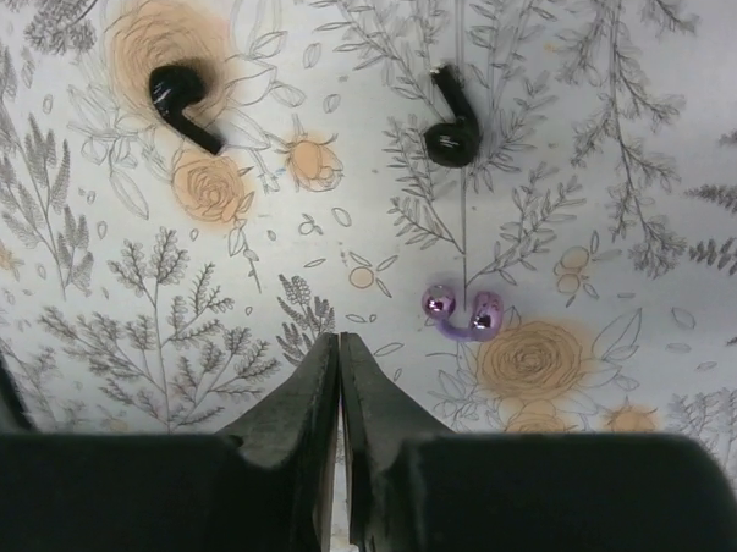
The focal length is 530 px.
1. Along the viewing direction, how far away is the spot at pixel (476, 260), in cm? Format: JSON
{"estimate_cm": 19.5}
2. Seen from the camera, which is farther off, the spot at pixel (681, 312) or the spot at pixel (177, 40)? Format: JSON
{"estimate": "spot at pixel (681, 312)"}
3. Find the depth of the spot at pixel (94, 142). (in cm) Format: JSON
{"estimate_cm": 18.1}
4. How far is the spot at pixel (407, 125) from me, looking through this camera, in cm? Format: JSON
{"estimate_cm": 17.2}
